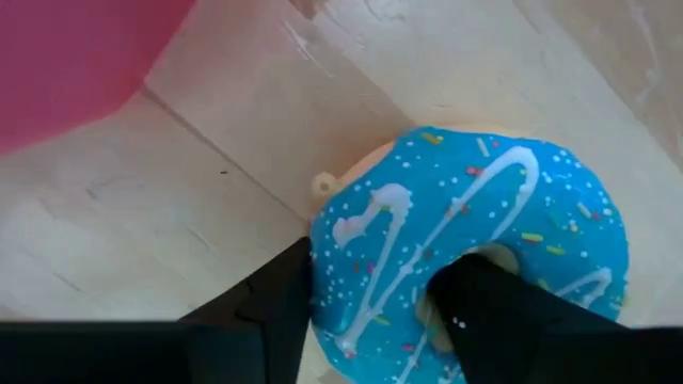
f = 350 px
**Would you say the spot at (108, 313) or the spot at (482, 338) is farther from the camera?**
the spot at (108, 313)

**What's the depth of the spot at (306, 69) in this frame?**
9.4 centimeters

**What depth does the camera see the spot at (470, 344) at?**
8.2 centimeters

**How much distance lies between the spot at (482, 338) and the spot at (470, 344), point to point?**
0.7 centimeters

